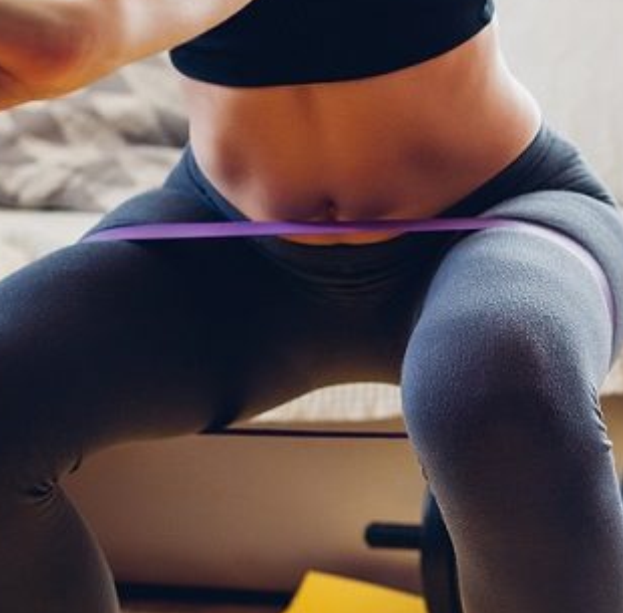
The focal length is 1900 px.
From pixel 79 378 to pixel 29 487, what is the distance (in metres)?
0.09

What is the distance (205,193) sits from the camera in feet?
5.08

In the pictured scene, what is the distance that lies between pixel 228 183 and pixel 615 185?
46.2 inches

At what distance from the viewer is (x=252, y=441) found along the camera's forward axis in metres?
2.38

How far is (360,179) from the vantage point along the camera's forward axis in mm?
1458

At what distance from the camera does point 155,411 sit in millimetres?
1408

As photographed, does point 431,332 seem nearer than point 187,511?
Yes

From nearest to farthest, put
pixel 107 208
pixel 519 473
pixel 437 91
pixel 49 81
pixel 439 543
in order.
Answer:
pixel 49 81 < pixel 519 473 < pixel 437 91 < pixel 439 543 < pixel 107 208

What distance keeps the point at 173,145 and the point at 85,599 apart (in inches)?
55.2

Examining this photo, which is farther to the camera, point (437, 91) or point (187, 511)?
point (187, 511)

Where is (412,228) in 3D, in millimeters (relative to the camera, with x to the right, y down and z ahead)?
(72, -56, 1359)

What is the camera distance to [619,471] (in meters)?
2.27

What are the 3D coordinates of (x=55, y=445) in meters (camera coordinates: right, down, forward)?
(-0.19, 0.10, 1.37)

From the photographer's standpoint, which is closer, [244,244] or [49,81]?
[49,81]

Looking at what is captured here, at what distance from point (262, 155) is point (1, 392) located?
0.29 metres

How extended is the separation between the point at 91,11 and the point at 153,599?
171 centimetres

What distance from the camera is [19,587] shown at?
4.60 feet

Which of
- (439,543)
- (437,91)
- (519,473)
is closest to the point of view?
(519,473)

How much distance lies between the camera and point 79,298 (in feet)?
4.60

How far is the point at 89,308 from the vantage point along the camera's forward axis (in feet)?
4.58

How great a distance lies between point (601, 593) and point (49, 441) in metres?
0.40

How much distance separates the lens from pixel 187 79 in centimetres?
153

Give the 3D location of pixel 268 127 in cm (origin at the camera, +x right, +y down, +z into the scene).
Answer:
(-3, -14, 148)
